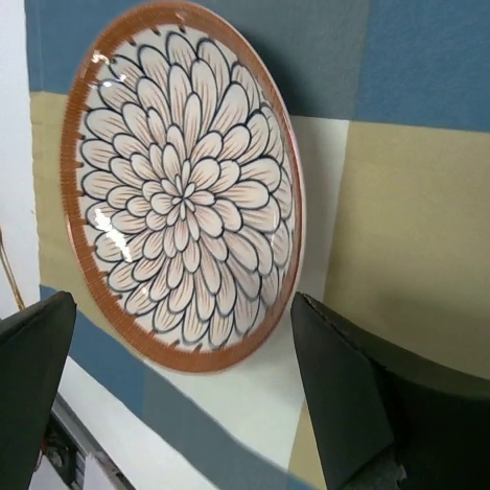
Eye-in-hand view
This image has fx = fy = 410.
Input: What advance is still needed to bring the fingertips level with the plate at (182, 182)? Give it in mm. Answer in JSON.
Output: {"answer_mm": 114}
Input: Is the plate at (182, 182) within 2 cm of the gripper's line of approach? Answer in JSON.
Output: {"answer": false}
